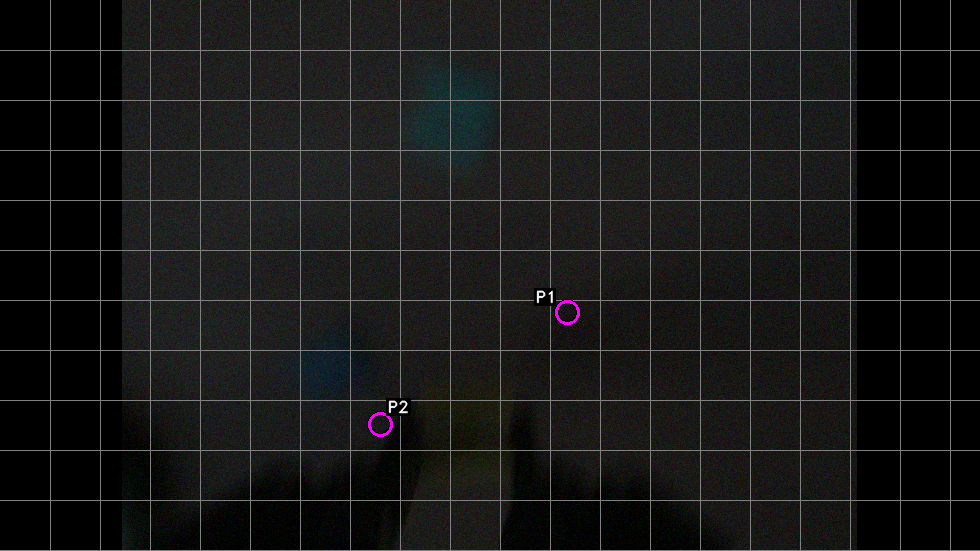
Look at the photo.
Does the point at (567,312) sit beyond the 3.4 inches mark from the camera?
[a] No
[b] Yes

[b] Yes

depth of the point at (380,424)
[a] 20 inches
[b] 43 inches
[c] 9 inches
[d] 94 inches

[c] 9 inches

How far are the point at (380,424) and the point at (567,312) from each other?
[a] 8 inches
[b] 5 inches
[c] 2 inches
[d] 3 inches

[b] 5 inches

